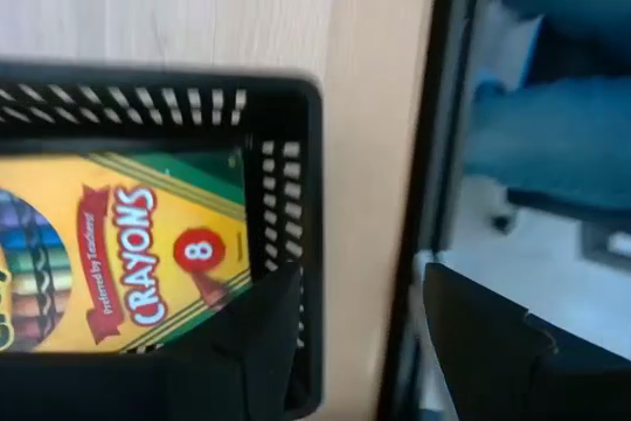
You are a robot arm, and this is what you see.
[request] By how much should the gripper move forward to bring its tips level with the yellow-green crayon box seen at (x=101, y=252)? Answer in a sentence.
[reply] Ignoring sideways offset, the yellow-green crayon box seen at (x=101, y=252) is ahead of the fingertips along the gripper's axis by 0.9 inches.
[request] Work out how far left or right the yellow-green crayon box seen at (x=101, y=252) is from the claw. Answer in a sentence.
[reply] In the left-right direction, the yellow-green crayon box seen at (x=101, y=252) is displaced from the claw by 3.5 inches left.
